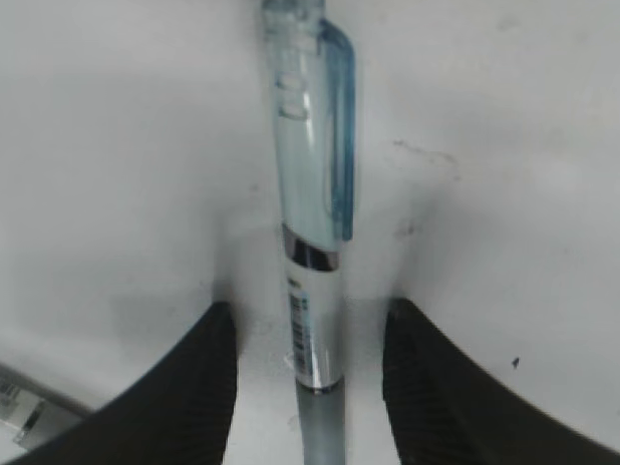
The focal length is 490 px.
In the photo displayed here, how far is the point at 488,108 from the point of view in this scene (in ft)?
0.313

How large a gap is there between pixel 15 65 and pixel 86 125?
0.016 meters

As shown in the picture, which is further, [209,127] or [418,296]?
[418,296]

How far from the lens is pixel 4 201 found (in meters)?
0.105

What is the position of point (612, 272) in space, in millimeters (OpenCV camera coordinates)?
(69, 9, 114)

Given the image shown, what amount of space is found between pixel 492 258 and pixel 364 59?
5.4 centimetres

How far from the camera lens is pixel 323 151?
91mm

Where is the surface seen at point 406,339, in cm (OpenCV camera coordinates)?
(1.9, 2.1, 9.8)

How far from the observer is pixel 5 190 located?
103 millimetres

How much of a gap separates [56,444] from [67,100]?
0.201 feet

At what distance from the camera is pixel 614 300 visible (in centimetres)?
11.8

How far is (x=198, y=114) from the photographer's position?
96mm

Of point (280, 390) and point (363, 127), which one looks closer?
point (363, 127)

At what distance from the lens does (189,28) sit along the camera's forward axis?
8.8cm

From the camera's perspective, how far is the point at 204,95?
0.094m

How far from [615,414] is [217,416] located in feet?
0.357
